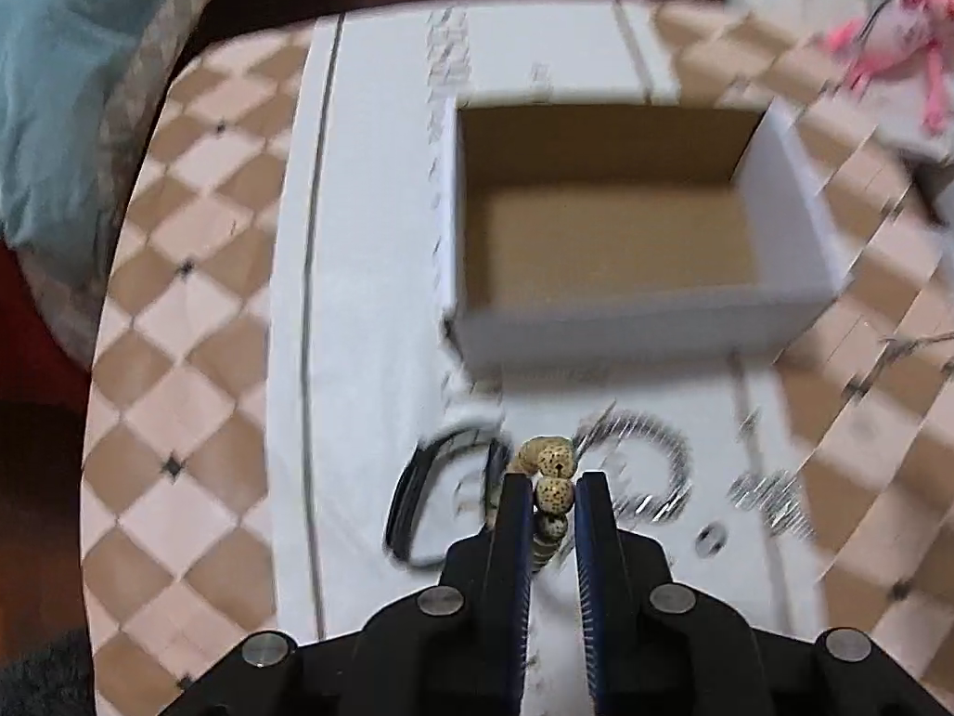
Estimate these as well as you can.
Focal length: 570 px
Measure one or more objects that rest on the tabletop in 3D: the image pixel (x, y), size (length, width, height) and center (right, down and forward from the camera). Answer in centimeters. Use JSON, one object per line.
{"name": "white cardboard box", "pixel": [605, 231], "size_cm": [18.3, 13.1, 6.8], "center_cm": [7.7, -6.6, 27.3]}

